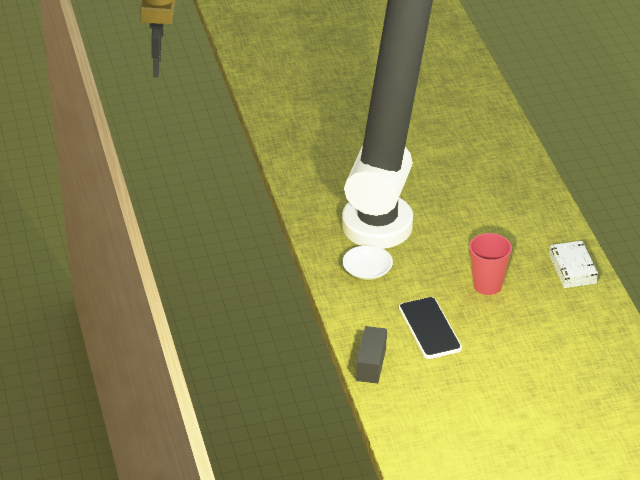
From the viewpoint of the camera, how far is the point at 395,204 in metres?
3.58

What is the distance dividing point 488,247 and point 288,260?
1.51 metres

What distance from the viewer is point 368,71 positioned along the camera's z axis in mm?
4091

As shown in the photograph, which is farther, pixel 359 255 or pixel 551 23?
pixel 551 23

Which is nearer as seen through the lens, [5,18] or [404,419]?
[404,419]

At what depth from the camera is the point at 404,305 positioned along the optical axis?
3528 mm

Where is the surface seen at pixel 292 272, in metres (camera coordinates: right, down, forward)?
(-0.070, 0.083, 4.985)

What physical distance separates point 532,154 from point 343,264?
51.8 centimetres

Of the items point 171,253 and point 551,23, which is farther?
point 551,23

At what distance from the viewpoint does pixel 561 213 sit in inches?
147.15

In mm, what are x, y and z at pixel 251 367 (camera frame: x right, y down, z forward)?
(-165, 307, 4722)

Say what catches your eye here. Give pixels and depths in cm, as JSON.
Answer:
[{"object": "box", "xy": [573, 264], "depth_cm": 358.4}, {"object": "phone", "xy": [430, 327], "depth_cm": 348.4}]

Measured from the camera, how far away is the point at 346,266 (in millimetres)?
3597

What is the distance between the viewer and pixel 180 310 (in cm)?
487.7

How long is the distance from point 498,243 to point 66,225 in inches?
58.69

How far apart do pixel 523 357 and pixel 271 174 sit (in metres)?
0.68

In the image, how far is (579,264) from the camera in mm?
3584

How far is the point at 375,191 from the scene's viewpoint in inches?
140.93
